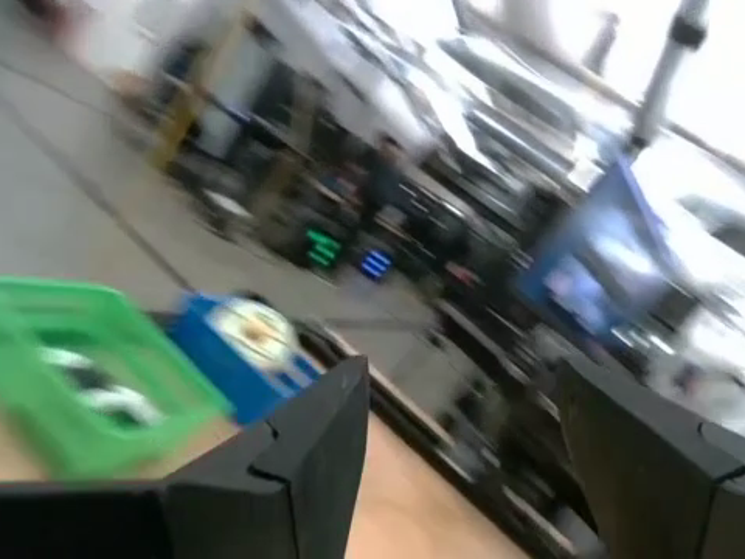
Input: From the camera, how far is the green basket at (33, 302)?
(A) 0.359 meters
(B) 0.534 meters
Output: A
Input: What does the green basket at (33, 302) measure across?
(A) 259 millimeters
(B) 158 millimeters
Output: B
